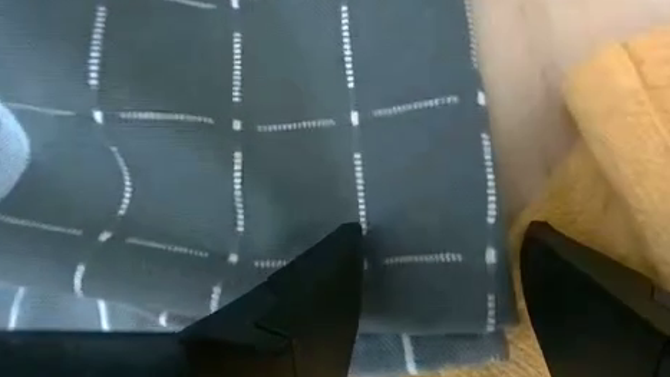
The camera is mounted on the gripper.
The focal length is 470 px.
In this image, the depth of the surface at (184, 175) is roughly 124 millimeters.
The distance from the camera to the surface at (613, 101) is 96 millimeters.
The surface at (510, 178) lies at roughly 112 millimeters from the camera.
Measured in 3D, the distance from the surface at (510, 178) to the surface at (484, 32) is 39 millimeters.
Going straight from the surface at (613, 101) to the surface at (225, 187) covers 95 millimeters.
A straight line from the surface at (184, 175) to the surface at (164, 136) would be 11 millimeters long.
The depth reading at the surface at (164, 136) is 124 millimeters.
